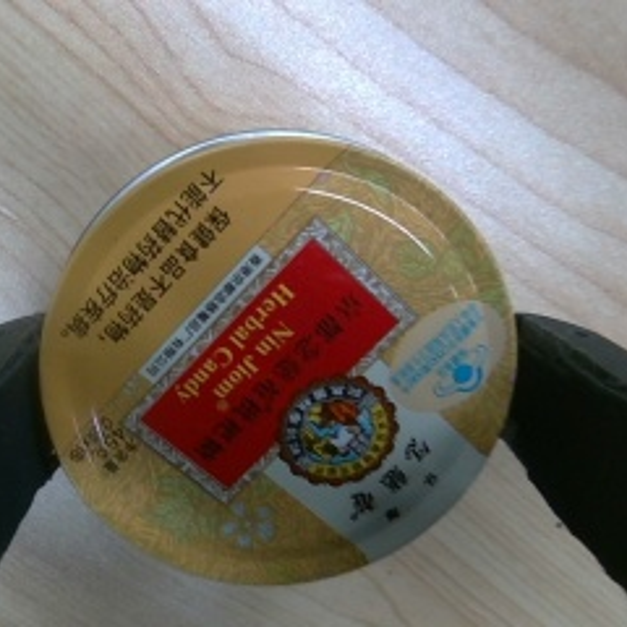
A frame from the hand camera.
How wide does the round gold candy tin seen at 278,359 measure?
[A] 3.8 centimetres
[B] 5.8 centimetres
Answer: B
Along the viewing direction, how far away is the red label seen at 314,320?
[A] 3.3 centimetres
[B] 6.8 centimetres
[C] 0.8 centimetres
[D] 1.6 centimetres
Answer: B
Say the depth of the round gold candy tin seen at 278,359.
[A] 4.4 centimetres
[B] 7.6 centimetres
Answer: B
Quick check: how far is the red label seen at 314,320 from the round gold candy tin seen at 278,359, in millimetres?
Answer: 10 millimetres
